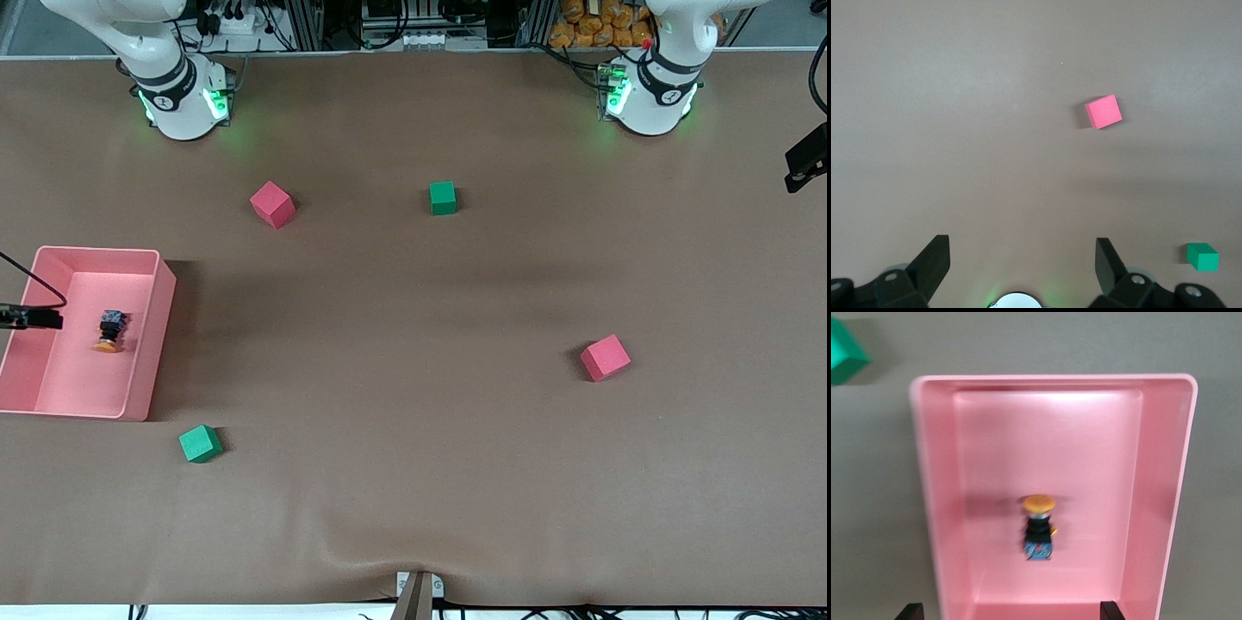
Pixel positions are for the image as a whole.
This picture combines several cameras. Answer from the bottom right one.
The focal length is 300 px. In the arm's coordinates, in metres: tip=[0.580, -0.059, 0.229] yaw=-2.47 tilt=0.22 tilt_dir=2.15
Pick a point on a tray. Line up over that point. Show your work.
Tray: pixel (1054, 380)
Going straight down, the gripper lands at: (1025, 486)
Offset right in the picture ~ 0.029 m
Offset up in the picture ~ 0.122 m
Picture right, in the arm's axes = (cos(yaw), sin(yaw)) = (cos(-2.47), sin(-2.47)) = (-0.783, -0.622)
Picture up, in the arm's axes = (-sin(yaw), cos(yaw)) = (0.622, -0.783)
Move = offset right * picture right + offset up * picture up = 0.029 * (-0.783, -0.622) + 0.122 * (0.622, -0.783) = (0.053, -0.114) m
Target = tip + move = (0.580, -0.059) + (0.053, -0.114) = (0.633, -0.173) m
Distance to move = sqrt(0.053**2 + (-0.114)**2) = 0.126 m
Already lined up (within 0.02 m)? 0.126 >= 0.02, so no
